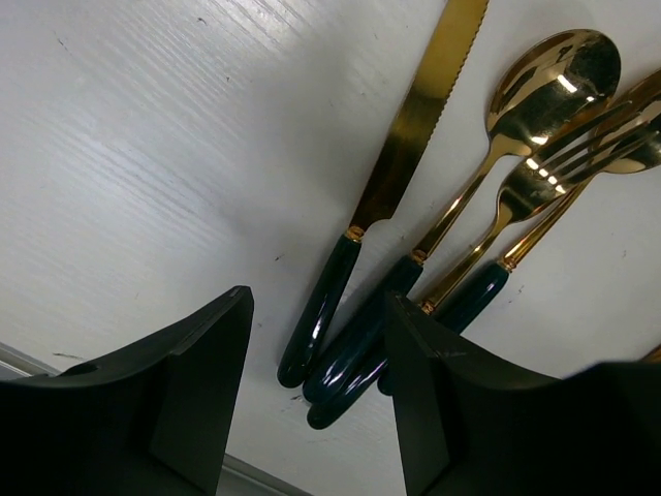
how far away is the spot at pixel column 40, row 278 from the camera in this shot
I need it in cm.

The spot at pixel column 40, row 278 sits about 17.2 centimetres away.

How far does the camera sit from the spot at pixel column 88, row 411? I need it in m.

Its depth is about 0.052 metres.

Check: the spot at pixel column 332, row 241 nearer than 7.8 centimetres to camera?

Nope.

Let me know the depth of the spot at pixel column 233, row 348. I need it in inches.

Estimated at 4.9 inches.

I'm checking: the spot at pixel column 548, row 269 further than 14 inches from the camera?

Nope.

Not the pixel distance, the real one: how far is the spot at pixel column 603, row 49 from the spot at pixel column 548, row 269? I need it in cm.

Straight line: 9.2 centimetres.

